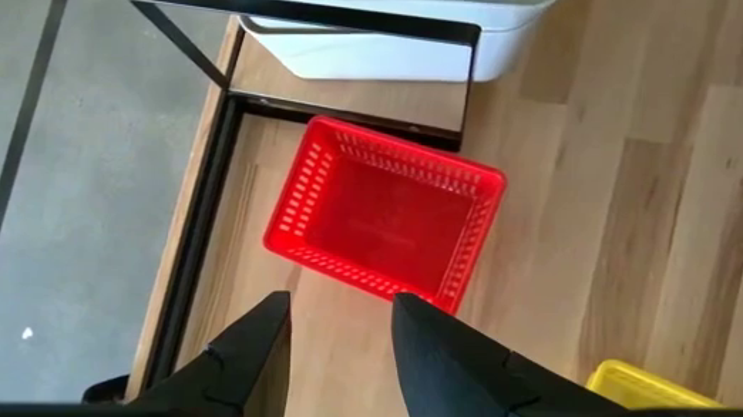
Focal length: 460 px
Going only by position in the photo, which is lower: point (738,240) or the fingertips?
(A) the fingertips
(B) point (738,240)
(A) the fingertips
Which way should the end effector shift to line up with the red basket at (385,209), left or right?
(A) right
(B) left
(A) right
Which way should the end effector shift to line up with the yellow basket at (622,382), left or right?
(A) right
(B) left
(A) right
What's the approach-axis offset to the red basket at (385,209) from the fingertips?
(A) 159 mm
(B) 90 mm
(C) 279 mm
(C) 279 mm
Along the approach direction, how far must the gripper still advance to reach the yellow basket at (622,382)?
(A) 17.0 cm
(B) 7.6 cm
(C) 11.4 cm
(A) 17.0 cm
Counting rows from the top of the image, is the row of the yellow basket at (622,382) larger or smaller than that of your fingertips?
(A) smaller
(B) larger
(B) larger
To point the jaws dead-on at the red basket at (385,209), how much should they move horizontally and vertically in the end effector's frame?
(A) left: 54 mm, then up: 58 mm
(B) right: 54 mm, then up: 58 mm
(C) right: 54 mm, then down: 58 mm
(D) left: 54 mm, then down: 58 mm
(C) right: 54 mm, then down: 58 mm
